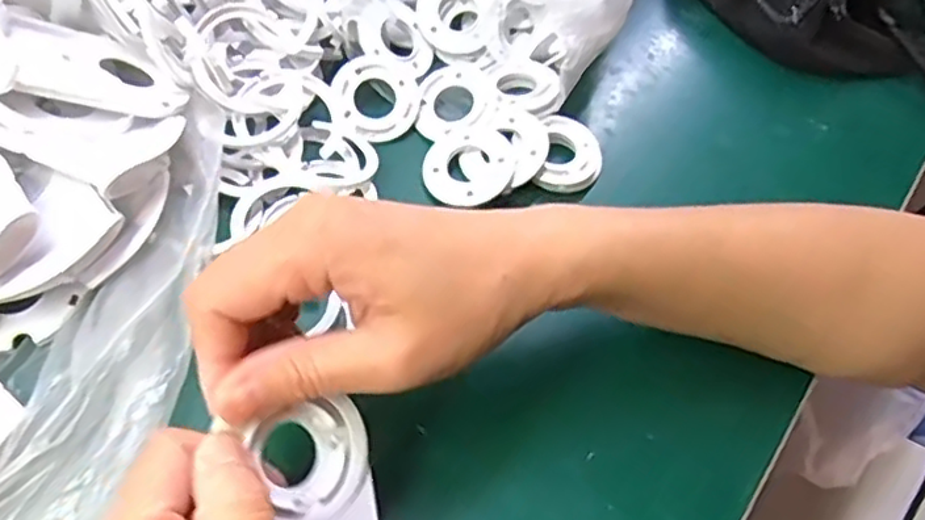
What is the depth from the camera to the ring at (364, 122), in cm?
38.8
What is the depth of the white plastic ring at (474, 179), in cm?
37.5
